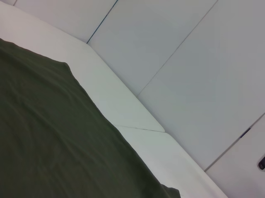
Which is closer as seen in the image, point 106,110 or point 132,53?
point 106,110

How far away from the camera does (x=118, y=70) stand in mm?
1084

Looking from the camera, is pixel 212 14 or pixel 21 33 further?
pixel 212 14

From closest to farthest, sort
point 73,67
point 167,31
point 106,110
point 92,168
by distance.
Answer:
1. point 92,168
2. point 106,110
3. point 73,67
4. point 167,31

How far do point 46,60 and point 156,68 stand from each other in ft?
1.483

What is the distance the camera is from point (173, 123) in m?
0.909

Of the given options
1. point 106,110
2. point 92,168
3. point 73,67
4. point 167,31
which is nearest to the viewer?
point 92,168

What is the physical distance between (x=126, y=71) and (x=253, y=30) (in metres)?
0.489

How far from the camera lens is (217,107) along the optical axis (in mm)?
830

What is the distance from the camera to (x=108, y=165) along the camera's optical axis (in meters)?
0.461

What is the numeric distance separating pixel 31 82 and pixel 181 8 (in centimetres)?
66.1

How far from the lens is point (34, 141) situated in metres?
0.382

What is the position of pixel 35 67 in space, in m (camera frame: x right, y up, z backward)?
(-0.215, 0.075, -0.578)

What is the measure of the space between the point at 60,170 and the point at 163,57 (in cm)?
69.8

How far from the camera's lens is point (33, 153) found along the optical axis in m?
0.359

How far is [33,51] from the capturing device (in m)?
0.672

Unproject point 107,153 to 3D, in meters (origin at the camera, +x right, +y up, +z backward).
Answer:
(-0.044, -0.104, -0.496)

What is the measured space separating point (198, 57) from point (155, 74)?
0.175 m

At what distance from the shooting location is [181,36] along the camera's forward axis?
93.8 cm

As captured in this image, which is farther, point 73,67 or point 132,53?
point 132,53

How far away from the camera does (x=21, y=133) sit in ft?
1.231

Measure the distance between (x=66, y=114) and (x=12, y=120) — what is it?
0.133m

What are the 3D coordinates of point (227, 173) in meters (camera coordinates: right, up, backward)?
(0.302, -0.226, -0.785)
